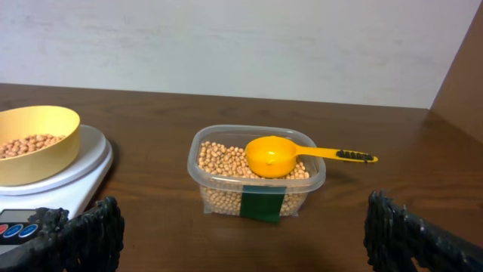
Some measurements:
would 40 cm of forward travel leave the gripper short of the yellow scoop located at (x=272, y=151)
No.
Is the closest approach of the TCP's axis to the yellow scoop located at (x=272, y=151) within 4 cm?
No.
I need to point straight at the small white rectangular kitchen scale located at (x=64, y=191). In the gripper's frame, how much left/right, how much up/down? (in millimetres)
Left: 202 mm and down: 104 mm.
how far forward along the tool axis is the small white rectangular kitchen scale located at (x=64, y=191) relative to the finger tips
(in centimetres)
15.3 cm.
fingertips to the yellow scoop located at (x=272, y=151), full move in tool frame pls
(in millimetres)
Right: 40 mm, down: 72 mm and forward: 193 mm.
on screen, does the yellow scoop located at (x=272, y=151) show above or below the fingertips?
Above.
